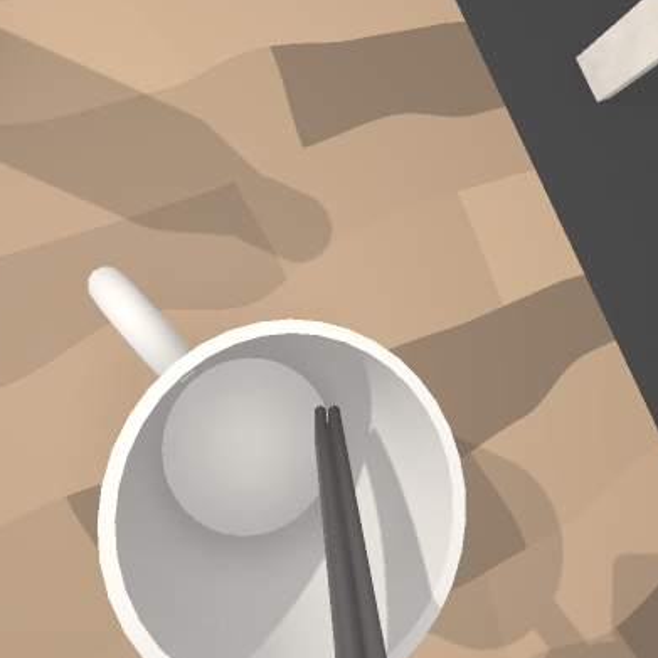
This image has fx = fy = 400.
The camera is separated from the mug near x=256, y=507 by sixteen centimetres.
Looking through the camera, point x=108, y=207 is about sixteen centimetres away.
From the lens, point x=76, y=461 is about fourteen centimetres away.
